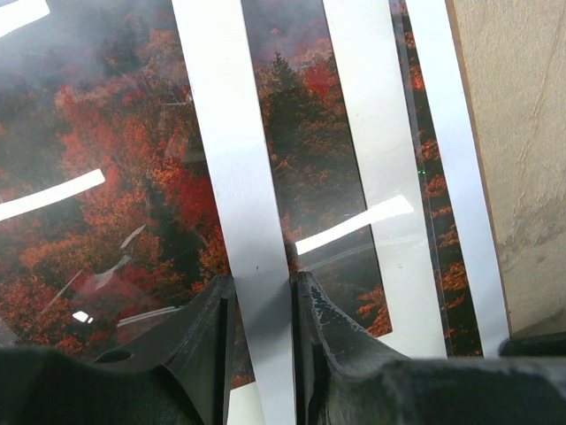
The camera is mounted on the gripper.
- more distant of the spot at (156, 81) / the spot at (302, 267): the spot at (302, 267)
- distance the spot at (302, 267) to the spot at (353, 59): 8.6 cm
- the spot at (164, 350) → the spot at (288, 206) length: 8.8 cm
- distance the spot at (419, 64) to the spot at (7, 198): 16.5 cm
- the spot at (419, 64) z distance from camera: 15.3 cm
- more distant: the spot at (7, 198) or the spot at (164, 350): the spot at (7, 198)
